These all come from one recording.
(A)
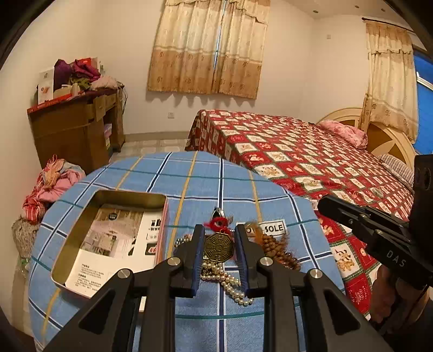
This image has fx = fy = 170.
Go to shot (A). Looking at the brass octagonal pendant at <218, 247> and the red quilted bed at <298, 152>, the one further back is the red quilted bed.
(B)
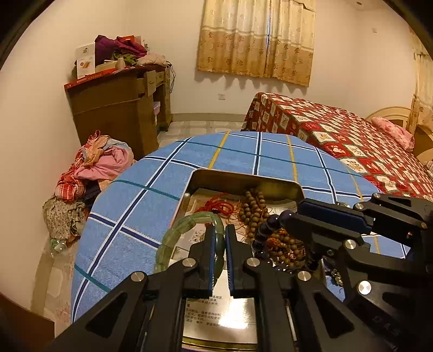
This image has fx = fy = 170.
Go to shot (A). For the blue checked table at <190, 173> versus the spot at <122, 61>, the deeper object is the spot at <122, 61>.
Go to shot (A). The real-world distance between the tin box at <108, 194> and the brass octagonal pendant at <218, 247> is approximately 254 mm.
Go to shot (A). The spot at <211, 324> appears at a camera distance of 148 mm.
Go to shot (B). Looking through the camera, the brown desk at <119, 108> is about 840 mm away.
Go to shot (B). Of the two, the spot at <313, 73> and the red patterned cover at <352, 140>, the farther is the spot at <313, 73>.
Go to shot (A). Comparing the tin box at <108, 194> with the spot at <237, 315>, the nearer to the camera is the spot at <237, 315>.
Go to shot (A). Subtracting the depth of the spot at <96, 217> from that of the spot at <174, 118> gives 1804 mm.
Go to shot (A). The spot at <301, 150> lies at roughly 729 mm from the camera.
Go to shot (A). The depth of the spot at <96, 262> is 181 mm.
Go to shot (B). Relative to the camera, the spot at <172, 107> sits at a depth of 1954 mm.
